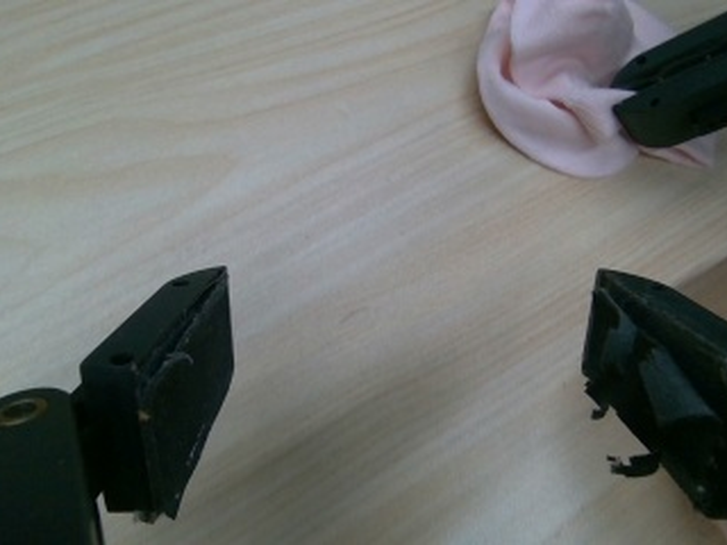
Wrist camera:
Depth of the crumpled pink sock at pixel <548, 78> from the viewer (cm)?
Answer:
15.9 cm.
Find the distance between the point at <400, 284> and the camera. [cm]
Answer:
14.2 cm.
If I'm looking through this camera, how far away is the point at <139, 57> (cm)?
Answer:
15.7 cm.
Calculate the distance from the crumpled pink sock at pixel <548, 78> to the point at <251, 32>. [cm]
Answer:
10.1 cm.
